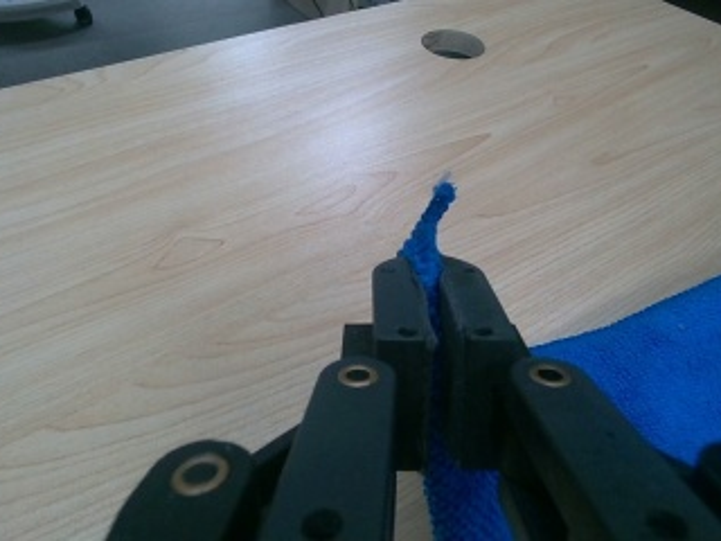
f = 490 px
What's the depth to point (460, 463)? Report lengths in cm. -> 8.1 centimetres
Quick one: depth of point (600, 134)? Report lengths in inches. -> 11.9 inches
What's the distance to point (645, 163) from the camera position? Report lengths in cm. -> 28.4 centimetres
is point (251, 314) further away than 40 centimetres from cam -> Nope
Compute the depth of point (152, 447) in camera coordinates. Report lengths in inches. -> 6.5 inches
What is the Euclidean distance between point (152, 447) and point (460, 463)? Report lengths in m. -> 0.124 metres
